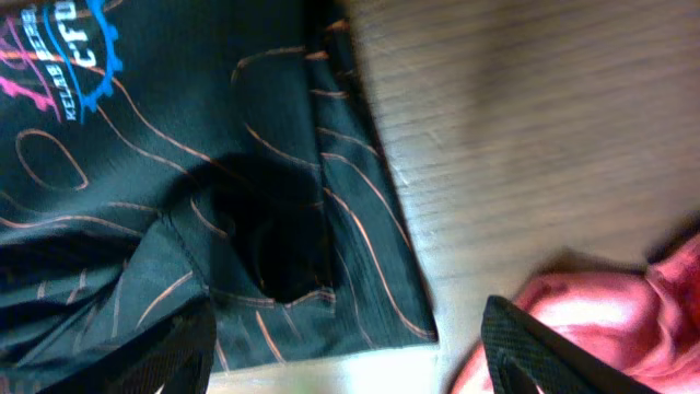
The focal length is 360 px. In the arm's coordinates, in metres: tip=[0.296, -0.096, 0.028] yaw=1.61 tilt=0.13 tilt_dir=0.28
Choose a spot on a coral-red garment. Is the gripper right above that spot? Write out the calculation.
Coral-red garment: pixel (626, 315)
Spot straight below the gripper: (343, 231)
Gap right in the image ~ 0.113 m
Gap up in the image ~ -0.035 m
Image right, in the arm's axes = (cos(yaw), sin(yaw)) = (cos(1.61), sin(1.61)) = (-0.039, 0.999)
Image up, in the arm's axes = (-sin(yaw), cos(yaw)) = (-0.999, -0.039)
Move = gap right * image right + gap up * image up = 0.113 * (-0.039, 0.999) + (-0.035) * (-0.999, -0.039) = (0.031, 0.114) m
Goal = tip + move = (0.296, -0.096) + (0.031, 0.114) = (0.327, 0.018) m
Distance to move = sqrt(0.031**2 + 0.114**2) = 0.118 m
Lined up (within 0.02 m)? 0.118 >= 0.02, so no
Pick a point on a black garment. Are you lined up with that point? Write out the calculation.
Black garment: pixel (195, 185)
Spot straight below the gripper: (343, 231)
Gap right in the image ~ -0.049 m
Gap up in the image ~ 0.020 m
Image right, in the arm's axes = (cos(yaw), sin(yaw)) = (cos(1.61), sin(1.61)) = (-0.039, 0.999)
Image up, in the arm's axes = (-sin(yaw), cos(yaw)) = (-0.999, -0.039)
Move = gap right * image right + gap up * image up = -0.049 * (-0.039, 0.999) + 0.020 * (-0.999, -0.039) = (-0.018, -0.050) m
Goal = tip + move = (0.296, -0.096) + (-0.018, -0.050) = (0.278, -0.146) m
Distance to move = sqrt((-0.018)**2 + (-0.050)**2) = 0.053 m
Lined up (within 0.02 m)? 0.053 >= 0.02, so no
